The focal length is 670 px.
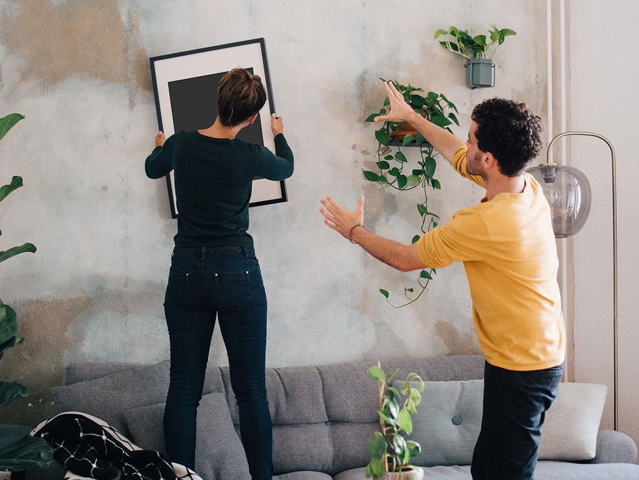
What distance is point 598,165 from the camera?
346cm

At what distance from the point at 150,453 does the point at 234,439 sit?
46 centimetres

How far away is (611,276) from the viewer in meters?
3.39

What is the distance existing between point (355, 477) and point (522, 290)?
118 cm

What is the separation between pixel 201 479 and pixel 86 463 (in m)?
0.38

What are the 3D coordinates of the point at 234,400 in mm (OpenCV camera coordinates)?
(-365, 686, 2893)

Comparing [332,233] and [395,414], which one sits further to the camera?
[332,233]

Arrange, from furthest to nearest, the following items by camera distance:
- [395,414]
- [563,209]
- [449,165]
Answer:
[449,165] → [563,209] → [395,414]

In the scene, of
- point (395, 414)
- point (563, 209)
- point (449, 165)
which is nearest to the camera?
point (395, 414)

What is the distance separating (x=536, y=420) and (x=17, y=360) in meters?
2.23

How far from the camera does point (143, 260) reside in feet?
10.2

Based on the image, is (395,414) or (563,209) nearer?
(395,414)

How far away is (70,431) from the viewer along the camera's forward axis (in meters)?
2.36

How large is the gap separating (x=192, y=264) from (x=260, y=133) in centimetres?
93

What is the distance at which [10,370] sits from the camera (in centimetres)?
299

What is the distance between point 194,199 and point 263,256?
0.82 m

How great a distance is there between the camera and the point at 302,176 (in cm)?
328

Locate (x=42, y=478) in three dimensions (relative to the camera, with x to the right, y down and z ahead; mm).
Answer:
(-960, 824, 2365)

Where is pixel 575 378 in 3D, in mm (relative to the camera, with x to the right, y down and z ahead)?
(1390, 752, 3587)

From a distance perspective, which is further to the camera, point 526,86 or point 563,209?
point 526,86

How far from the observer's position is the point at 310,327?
10.7 feet

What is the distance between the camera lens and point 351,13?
3328 mm

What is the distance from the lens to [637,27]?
3.27 metres
